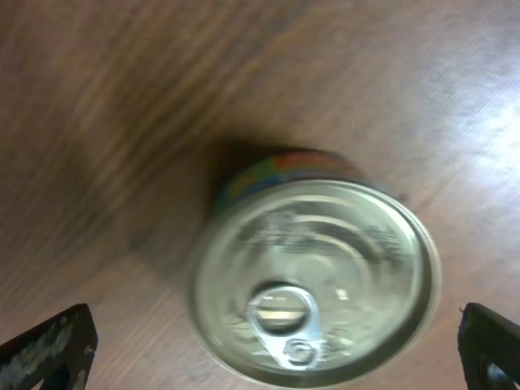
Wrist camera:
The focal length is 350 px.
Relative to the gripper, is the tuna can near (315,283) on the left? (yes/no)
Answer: no
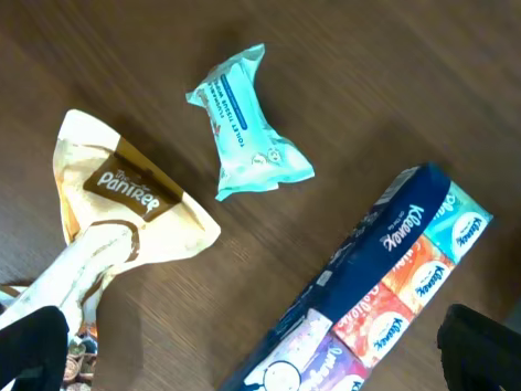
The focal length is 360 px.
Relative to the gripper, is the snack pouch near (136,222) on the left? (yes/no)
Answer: yes
